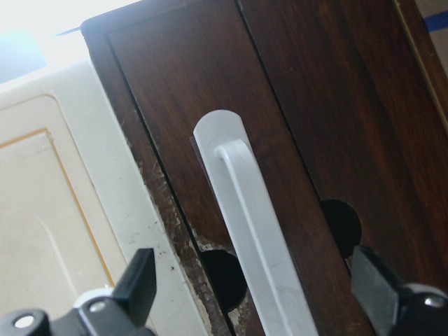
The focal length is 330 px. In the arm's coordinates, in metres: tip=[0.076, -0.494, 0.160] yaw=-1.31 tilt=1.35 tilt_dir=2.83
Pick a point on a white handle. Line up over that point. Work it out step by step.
White handle: at (236, 181)
Going straight down, the gripper lands at: (263, 241)
Offset right in the picture: about -0.031 m
Offset up in the picture: about 0.008 m
Picture right, in the arm's axes = (cos(yaw), sin(yaw)) = (cos(-1.31), sin(-1.31)) = (0.258, -0.966)
Picture up, in the arm's axes = (-sin(yaw), cos(yaw)) = (0.966, 0.258)
Move = offset right * picture right + offset up * picture up = -0.031 * (0.258, -0.966) + 0.008 * (0.966, 0.258) = (0.000, 0.032) m
Goal = tip + move = (0.076, -0.494) + (0.000, 0.032) = (0.076, -0.462) m
Length of the move = sqrt(0.000^2 + 0.032^2) = 0.032 m
Lined up to begin with (within 0.02 m)? 0.032 >= 0.02, so no
